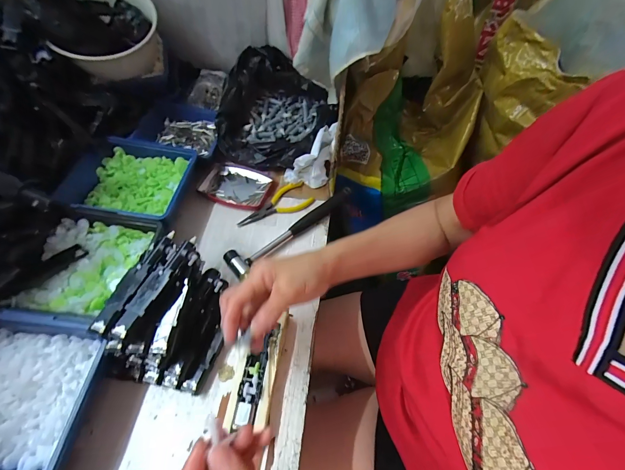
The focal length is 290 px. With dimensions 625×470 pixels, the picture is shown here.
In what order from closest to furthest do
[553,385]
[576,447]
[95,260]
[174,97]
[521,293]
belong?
[576,447], [553,385], [521,293], [95,260], [174,97]

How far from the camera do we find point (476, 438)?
0.21 meters

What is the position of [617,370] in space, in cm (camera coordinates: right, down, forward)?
(17.1, 7.6, 16.2)

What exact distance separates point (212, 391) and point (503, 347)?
11.88 inches

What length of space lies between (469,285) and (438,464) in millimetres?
205

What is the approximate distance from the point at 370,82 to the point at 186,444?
2.143ft

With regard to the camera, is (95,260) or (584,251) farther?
(95,260)

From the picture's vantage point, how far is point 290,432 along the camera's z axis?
31.3 centimetres

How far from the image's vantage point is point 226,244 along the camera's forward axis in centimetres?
44.8

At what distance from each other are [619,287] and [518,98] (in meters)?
0.42

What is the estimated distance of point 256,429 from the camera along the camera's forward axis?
0.970ft

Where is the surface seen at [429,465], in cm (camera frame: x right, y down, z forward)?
(12.8, 25.2, 31.5)

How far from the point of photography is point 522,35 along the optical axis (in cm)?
44.3

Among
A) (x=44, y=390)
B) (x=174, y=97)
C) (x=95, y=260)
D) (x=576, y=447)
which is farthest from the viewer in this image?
(x=174, y=97)

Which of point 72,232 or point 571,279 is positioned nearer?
point 571,279

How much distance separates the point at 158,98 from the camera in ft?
1.69

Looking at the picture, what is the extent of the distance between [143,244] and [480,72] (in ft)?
2.23

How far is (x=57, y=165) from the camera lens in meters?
0.41

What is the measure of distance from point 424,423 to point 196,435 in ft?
0.82

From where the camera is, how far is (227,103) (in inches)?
20.52

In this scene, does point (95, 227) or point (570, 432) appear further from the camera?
point (95, 227)

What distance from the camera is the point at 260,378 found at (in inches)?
12.66

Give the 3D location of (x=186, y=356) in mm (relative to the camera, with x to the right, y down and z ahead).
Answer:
(-146, 140, 332)
